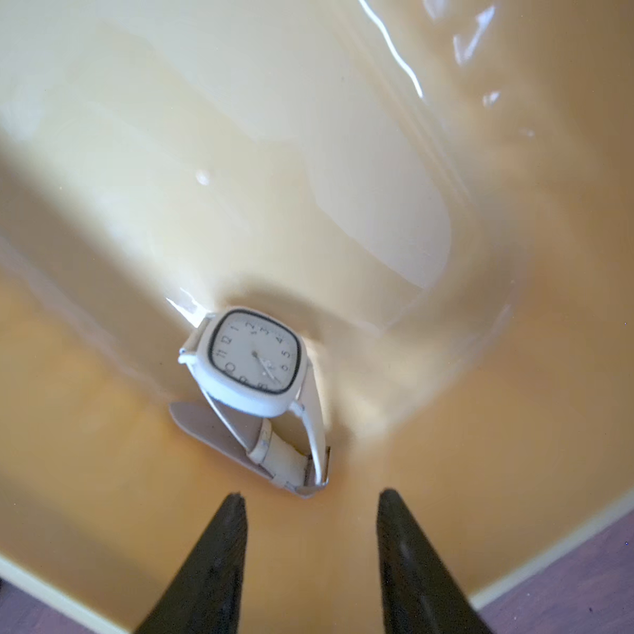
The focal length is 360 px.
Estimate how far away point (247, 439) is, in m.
0.133
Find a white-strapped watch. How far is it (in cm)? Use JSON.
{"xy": [245, 360], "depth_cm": 11.6}
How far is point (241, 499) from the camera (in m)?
0.091
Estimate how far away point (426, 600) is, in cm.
6.1
